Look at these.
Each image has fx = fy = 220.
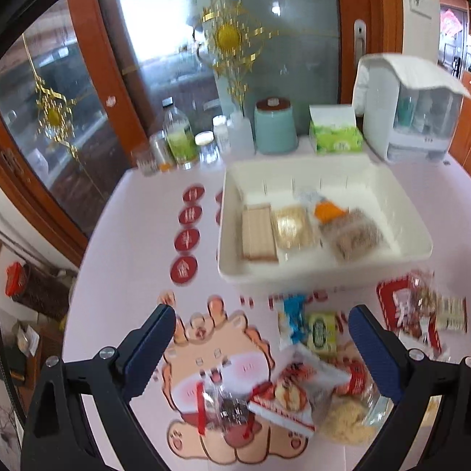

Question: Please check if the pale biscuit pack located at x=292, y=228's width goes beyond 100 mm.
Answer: Nope

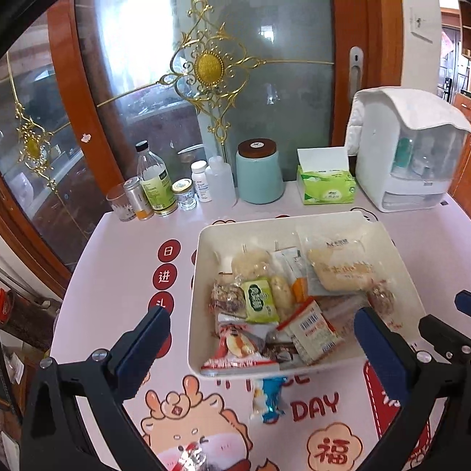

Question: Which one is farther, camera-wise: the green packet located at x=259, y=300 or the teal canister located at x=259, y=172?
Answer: The teal canister

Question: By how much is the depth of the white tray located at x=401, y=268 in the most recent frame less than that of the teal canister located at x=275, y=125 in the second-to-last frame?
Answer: 197 mm

